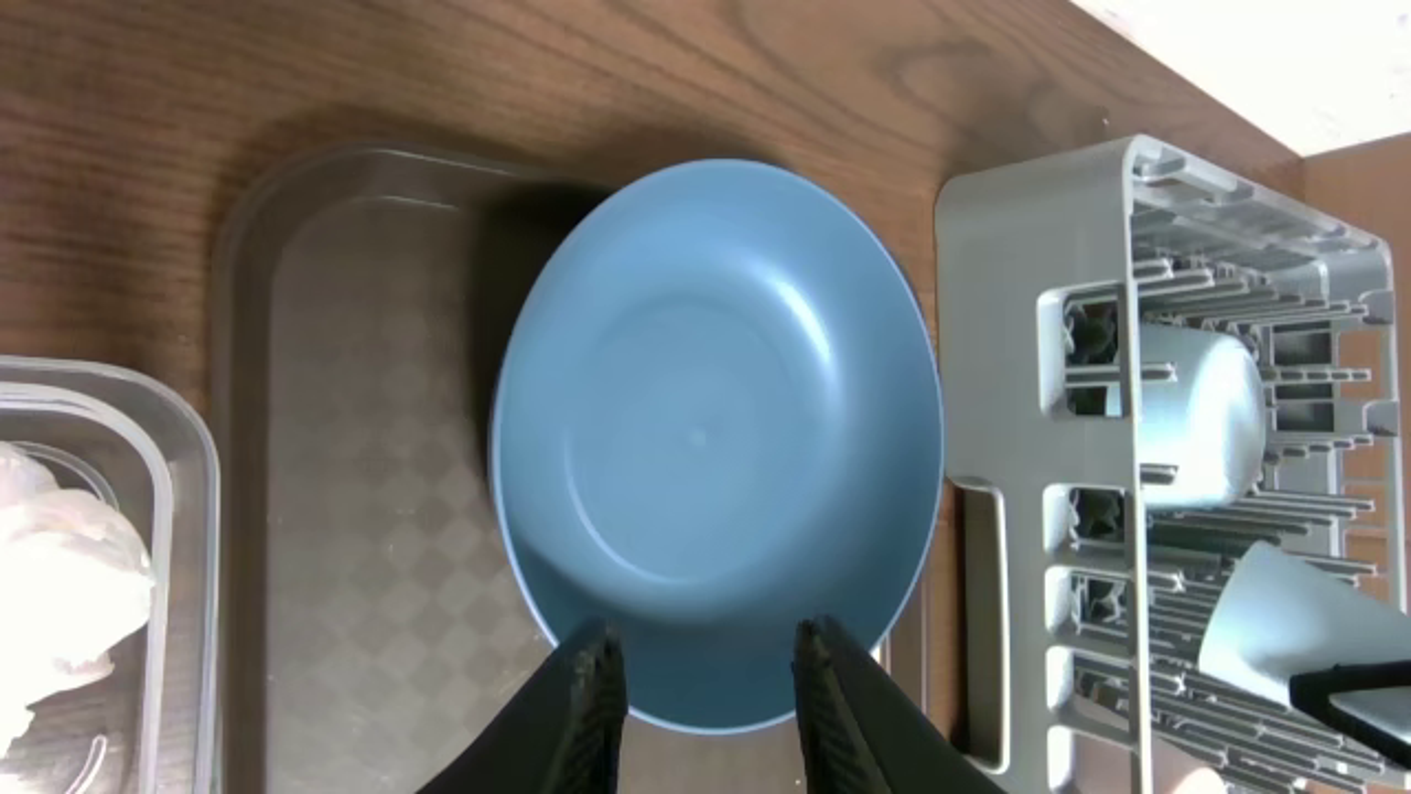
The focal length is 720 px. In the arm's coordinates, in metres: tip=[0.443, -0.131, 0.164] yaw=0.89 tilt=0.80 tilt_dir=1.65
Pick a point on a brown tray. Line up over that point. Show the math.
Brown tray: at (389, 241)
Where the gripper would land: (393, 526)
Gap right in the picture ≈ -0.005 m
Gap up in the picture ≈ 0.091 m
Picture right, in the arm's axes = (cos(yaw), sin(yaw)) = (cos(0.89), sin(0.89)) = (0.629, 0.777)
Picture up, in the arm's axes = (-sin(yaw), cos(yaw)) = (-0.777, 0.629)
Move = gap right × picture right + gap up × picture up = -0.005 × (0.629, 0.777) + 0.091 × (-0.777, 0.629) = (-0.074, 0.053) m
Target = tip + move = (0.443, -0.131) + (-0.074, 0.053) = (0.369, -0.078) m
Length of the move = √((-0.074)² + 0.053²) = 0.091 m
Lined up before moving (within 0.02 m)? 0.091 ≥ 0.02, so no
